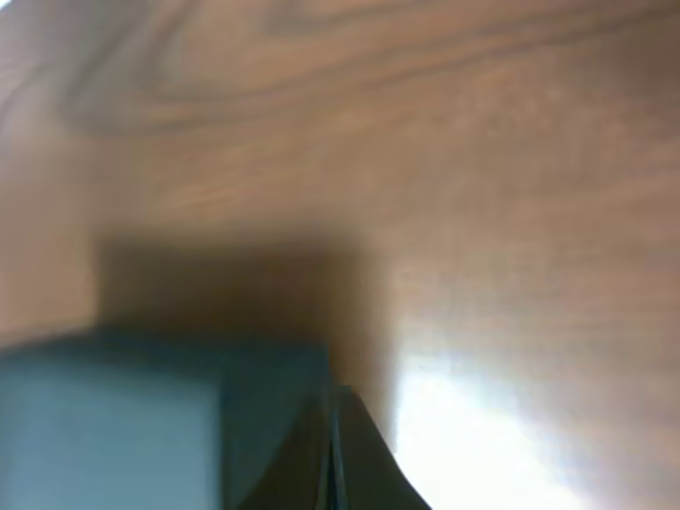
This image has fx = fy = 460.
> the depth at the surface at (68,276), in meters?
0.360 meters
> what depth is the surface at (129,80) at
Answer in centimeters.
30.9 centimeters
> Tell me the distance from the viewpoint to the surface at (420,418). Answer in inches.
9.0 inches
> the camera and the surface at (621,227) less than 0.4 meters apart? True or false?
true
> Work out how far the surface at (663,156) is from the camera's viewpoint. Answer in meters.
0.175 meters
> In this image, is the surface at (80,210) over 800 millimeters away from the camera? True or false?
false
